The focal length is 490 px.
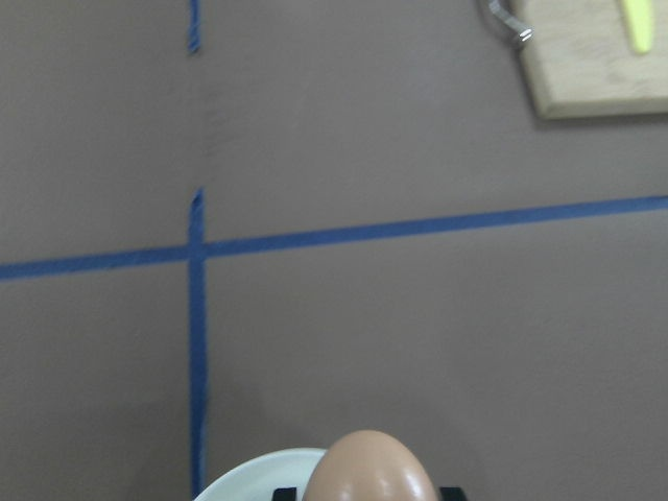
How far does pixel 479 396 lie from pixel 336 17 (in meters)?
0.281

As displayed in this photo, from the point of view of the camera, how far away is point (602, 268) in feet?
0.992

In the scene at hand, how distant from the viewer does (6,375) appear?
257mm

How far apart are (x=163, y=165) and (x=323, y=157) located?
0.101 meters

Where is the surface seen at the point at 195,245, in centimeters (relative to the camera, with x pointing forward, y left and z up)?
(29.0, 8.3, 0.5)

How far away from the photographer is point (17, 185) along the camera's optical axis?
0.295 metres

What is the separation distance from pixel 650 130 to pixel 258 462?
33.8 centimetres

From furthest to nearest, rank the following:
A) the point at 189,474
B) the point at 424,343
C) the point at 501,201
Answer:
the point at 501,201 > the point at 424,343 > the point at 189,474

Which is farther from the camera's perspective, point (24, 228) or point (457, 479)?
point (24, 228)

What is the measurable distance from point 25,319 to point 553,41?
0.386m

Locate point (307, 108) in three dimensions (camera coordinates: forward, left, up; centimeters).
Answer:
(32.9, 1.8, 9.9)

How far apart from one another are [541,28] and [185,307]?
0.312 meters

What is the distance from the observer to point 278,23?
35.3 centimetres

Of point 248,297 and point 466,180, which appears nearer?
point 248,297

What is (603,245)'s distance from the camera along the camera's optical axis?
30.8 cm

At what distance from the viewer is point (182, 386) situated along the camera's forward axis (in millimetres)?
261

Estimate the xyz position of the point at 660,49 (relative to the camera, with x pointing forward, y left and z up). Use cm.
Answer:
(34.9, -23.6, 14.8)

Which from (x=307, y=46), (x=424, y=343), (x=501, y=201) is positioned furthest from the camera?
(x=307, y=46)

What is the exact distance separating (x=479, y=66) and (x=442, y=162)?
0.088 meters

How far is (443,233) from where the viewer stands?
303 millimetres

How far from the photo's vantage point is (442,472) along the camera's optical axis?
0.255 metres

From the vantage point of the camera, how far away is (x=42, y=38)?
334mm

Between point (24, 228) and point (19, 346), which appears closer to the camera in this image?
point (19, 346)
